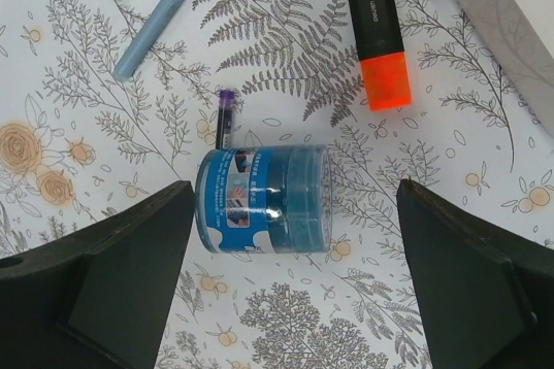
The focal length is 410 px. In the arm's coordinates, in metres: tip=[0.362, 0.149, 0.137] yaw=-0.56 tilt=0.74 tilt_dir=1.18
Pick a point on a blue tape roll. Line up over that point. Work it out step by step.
Blue tape roll: at (262, 200)
Where the gripper would land: (317, 151)
Gap right in the picture ≈ -0.027 m
Gap up in the picture ≈ -0.024 m
Picture right, in the arm's axes = (cos(yaw), sin(yaw)) = (cos(-0.56), sin(-0.56)) = (0.847, -0.531)
Picture up, in the arm's axes = (-sin(yaw), cos(yaw)) = (0.531, 0.847)
Move = gap right × picture right + gap up × picture up = -0.027 × (0.847, -0.531) + (-0.024) × (0.531, 0.847) = (-0.036, -0.006) m
New position = tip + move = (0.362, 0.149) + (-0.036, -0.006) = (0.326, 0.143) m
Distance to move = √((-0.036)² + (-0.006)²) = 0.036 m
Lined up before moving (within 0.02 m)? 0.036 ≥ 0.02, so no
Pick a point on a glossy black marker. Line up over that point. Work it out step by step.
Glossy black marker: at (376, 21)
Where the gripper would land: (317, 151)
Gap right in the picture ≈ 0.031 m
Gap up in the picture ≈ 0.074 m
Picture right, in the arm's axes = (cos(yaw), sin(yaw)) = (cos(-0.56), sin(-0.56)) = (0.847, -0.531)
Picture up, in the arm's axes = (-sin(yaw), cos(yaw)) = (0.531, 0.847)
Move = gap right × picture right + gap up × picture up = 0.031 × (0.847, -0.531) + 0.074 × (0.531, 0.847) = (0.066, 0.046) m
New position = tip + move = (0.362, 0.149) + (0.066, 0.046) = (0.428, 0.195) m
Distance to move = √(0.066² + 0.046²) = 0.080 m
Lined up before moving (within 0.02 m)? 0.080 ≥ 0.02, so no
